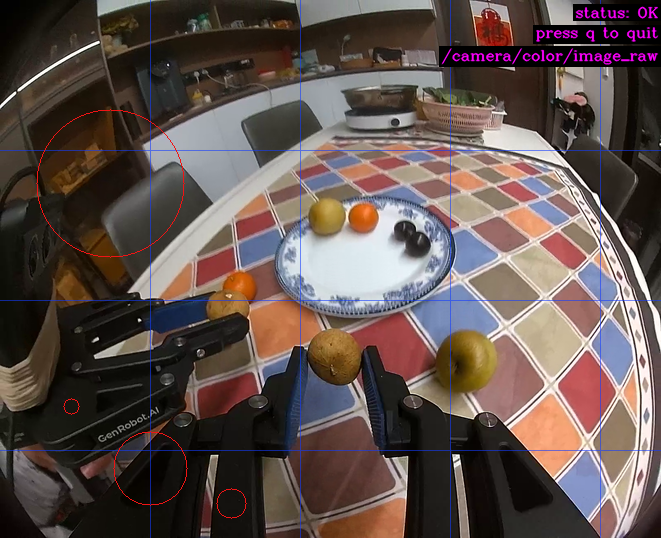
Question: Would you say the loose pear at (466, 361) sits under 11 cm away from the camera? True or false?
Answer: False.

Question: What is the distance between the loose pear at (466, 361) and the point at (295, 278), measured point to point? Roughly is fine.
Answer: 20 cm.

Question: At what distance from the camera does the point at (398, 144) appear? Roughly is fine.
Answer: 59 cm.

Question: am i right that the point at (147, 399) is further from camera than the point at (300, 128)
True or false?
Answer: False.

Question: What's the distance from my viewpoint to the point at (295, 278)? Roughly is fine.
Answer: 28 cm.

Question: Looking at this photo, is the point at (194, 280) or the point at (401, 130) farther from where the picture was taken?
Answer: The point at (401, 130).

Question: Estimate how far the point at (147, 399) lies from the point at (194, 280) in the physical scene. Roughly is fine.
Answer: 30 cm.

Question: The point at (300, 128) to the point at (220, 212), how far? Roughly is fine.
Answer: 65 cm.

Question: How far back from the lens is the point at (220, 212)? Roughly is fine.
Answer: 48 cm.

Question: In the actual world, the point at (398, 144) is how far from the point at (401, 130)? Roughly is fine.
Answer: 16 cm.

